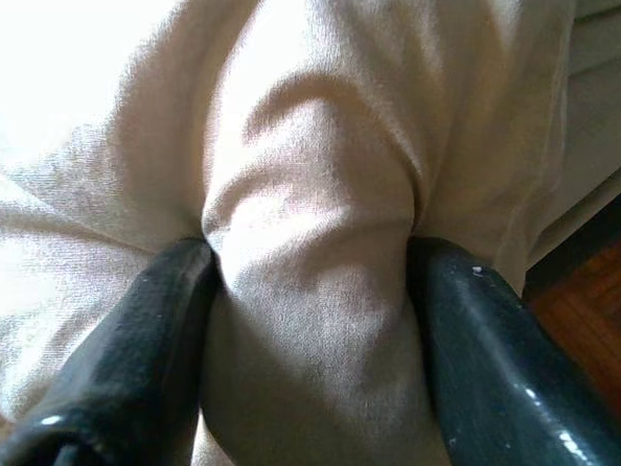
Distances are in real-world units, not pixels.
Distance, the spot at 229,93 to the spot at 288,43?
0.014 metres
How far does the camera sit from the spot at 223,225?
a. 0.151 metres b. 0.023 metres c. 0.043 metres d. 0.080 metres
d. 0.080 metres
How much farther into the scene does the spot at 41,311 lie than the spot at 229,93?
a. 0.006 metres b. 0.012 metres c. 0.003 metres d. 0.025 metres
d. 0.025 metres
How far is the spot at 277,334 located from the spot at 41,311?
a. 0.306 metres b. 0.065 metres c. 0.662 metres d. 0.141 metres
b. 0.065 metres
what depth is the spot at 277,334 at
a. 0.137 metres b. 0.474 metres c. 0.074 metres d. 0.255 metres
c. 0.074 metres
